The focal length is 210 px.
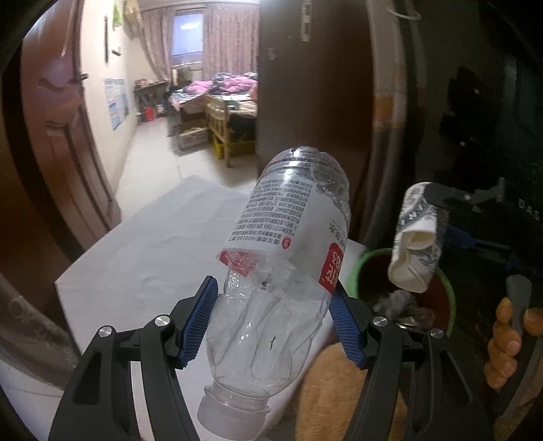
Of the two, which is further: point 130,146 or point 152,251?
point 130,146

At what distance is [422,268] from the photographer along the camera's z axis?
0.135 meters

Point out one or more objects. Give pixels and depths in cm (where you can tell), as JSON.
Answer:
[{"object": "bed", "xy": [217, 91], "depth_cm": 183.7}, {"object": "tiled floor", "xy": [152, 173], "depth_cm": 152.5}, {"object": "brown wooden door", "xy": [57, 142]}, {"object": "white cloth", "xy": [163, 257], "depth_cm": 37.6}]

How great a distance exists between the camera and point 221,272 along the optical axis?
0.359 m

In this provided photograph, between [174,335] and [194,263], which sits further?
[194,263]

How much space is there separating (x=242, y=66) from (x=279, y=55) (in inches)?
149.09

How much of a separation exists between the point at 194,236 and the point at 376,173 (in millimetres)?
391

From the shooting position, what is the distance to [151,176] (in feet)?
4.852

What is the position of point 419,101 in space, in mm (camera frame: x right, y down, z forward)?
(245, -210, 228)

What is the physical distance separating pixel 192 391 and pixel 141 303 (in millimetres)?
178

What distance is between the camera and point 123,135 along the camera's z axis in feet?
5.905

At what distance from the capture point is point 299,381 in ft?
0.747

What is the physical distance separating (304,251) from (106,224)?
1035 millimetres

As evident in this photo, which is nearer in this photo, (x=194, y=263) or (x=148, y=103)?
(x=194, y=263)

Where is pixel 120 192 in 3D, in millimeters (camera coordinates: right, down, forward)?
(-1178, -285, 1314)

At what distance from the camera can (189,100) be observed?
5.536ft

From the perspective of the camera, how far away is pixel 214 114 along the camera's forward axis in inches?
60.47

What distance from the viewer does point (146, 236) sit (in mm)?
415
